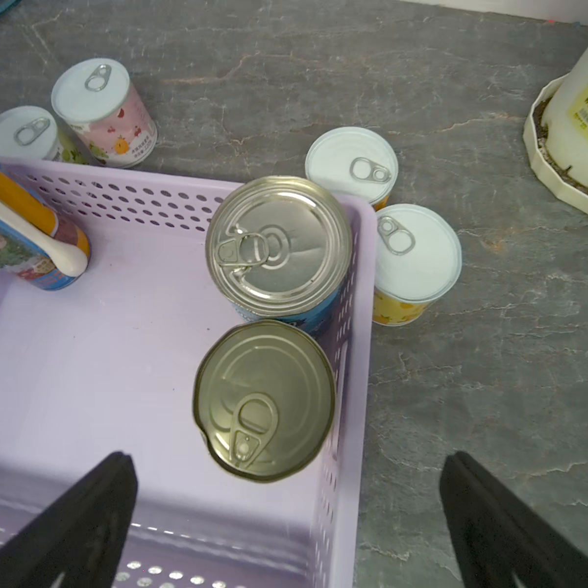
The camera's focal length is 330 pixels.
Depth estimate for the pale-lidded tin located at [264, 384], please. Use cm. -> 17.0
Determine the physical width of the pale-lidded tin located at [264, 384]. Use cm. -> 7.3
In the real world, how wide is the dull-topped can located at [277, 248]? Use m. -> 0.085
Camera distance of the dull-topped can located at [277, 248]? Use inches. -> 7.5
